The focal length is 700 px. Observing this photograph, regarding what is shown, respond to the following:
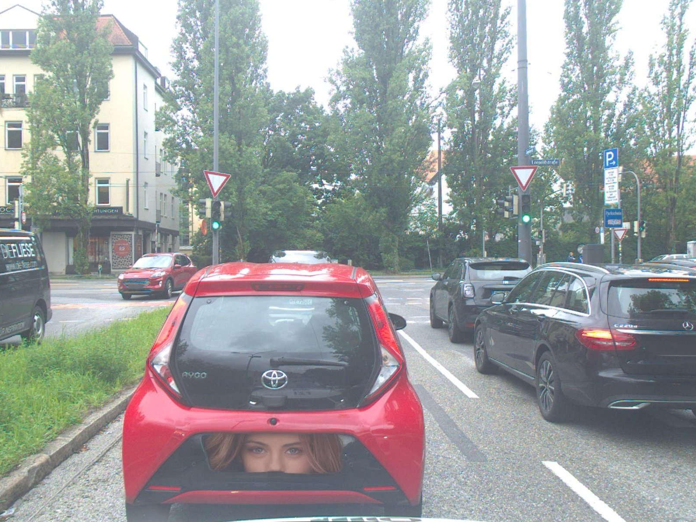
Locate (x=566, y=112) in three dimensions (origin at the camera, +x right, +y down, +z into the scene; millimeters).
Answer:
(18441, -11970, 59722)

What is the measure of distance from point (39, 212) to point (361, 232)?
24.9 m

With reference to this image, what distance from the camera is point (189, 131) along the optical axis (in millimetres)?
55375

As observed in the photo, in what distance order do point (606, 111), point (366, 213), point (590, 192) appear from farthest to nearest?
point (590, 192) > point (606, 111) > point (366, 213)

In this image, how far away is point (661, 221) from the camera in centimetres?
6210

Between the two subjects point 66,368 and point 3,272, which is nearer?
point 66,368

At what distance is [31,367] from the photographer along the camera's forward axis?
23.5 ft

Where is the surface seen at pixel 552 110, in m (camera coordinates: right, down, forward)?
(17.01, -11.98, 58.94)

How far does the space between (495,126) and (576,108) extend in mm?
7187

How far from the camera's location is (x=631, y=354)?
5923 millimetres

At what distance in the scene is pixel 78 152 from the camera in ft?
174

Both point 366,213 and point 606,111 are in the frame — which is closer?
point 366,213

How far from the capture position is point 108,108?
58.4 metres

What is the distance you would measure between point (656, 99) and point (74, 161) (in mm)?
49857

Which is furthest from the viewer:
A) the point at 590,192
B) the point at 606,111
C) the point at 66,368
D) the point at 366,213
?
the point at 590,192

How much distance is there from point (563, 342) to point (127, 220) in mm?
55419

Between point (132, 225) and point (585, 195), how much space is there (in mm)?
38317

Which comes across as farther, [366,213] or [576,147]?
[576,147]

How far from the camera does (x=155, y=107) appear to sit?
6577cm

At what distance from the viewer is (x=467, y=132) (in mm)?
61997

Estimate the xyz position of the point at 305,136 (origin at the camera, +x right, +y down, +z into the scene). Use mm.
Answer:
(-4743, -13210, 78156)

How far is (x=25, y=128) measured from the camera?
57037 millimetres

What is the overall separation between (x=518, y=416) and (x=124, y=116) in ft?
187
